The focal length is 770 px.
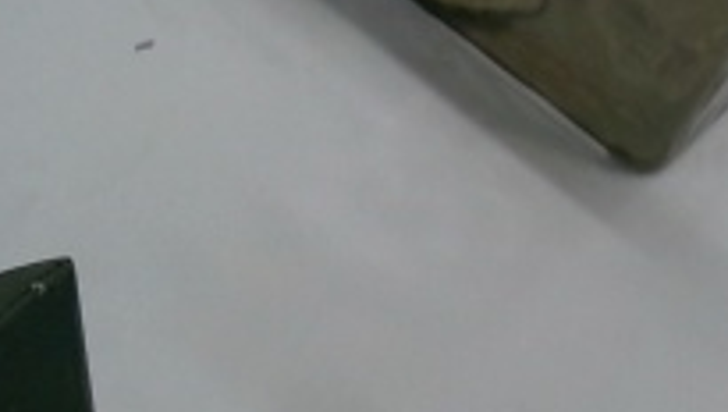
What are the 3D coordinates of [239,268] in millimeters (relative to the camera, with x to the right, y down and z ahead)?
(-32, 16, 200)

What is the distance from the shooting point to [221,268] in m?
0.200

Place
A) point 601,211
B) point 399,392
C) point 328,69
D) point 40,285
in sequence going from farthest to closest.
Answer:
point 328,69 → point 601,211 → point 399,392 → point 40,285

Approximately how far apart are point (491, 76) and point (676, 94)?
0.204 ft

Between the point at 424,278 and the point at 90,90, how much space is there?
11.2 centimetres

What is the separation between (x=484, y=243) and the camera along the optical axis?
205 millimetres

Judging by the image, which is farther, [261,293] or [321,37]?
[321,37]

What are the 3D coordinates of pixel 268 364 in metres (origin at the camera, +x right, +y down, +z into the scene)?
(-0.023, 0.038, 0.187)

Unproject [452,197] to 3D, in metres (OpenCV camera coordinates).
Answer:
(0.025, -0.002, 0.212)

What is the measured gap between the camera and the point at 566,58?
20.8cm

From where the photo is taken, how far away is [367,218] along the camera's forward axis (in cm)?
20.8

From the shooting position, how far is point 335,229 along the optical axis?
0.677 ft

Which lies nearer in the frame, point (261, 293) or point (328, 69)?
point (261, 293)

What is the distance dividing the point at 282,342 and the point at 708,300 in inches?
4.36

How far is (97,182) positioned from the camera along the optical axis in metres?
0.212

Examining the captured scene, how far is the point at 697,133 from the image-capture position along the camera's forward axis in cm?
21.4

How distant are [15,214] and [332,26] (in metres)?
0.107

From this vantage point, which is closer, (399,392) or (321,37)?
(399,392)

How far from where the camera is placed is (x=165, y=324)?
0.192 meters

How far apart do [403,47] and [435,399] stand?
11.1cm

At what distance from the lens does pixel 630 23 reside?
0.598 ft

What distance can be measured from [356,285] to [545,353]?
0.165 feet

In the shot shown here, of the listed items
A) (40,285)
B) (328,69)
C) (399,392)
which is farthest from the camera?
(328,69)
